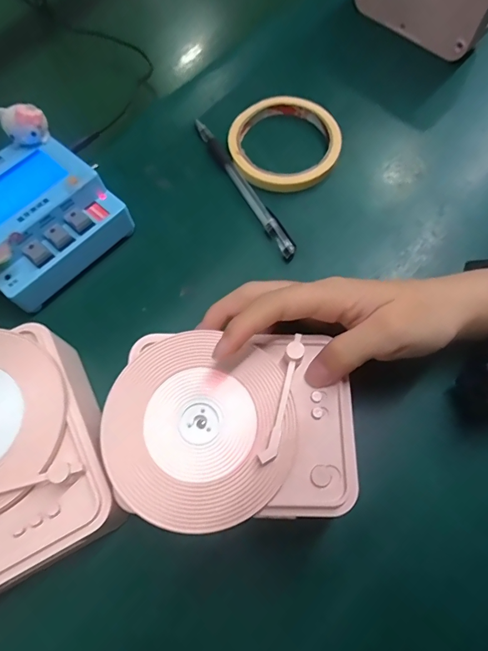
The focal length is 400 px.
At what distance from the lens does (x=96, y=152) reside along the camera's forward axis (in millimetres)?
368

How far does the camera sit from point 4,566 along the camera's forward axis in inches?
7.64

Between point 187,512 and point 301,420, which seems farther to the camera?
point 301,420

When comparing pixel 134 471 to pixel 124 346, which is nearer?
pixel 134 471

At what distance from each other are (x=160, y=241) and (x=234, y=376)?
0.478 feet

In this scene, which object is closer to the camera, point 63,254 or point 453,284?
point 453,284

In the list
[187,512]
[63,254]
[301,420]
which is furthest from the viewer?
[63,254]

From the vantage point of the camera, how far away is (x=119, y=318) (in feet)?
0.992

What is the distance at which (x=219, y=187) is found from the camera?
32.6 centimetres

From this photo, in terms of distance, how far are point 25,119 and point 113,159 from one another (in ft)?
0.297

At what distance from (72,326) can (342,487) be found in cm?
21.5

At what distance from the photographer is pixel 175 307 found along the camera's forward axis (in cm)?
30.3

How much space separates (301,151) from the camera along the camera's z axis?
37.3 cm

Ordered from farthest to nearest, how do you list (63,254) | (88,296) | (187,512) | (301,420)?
(88,296) > (63,254) > (301,420) > (187,512)

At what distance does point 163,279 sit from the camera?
0.309 meters

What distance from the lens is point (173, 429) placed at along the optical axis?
21.1cm

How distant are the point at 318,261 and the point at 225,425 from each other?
0.149 meters

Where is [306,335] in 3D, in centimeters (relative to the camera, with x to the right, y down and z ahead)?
(3.7, 0.6, 23.5)

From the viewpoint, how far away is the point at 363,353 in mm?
204

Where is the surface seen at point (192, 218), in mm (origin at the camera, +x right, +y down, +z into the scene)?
(-41, -85, 319)

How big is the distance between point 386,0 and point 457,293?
32.8cm

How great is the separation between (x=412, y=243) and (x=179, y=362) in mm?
201

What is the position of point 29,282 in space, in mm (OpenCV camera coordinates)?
(-143, -28, 269)
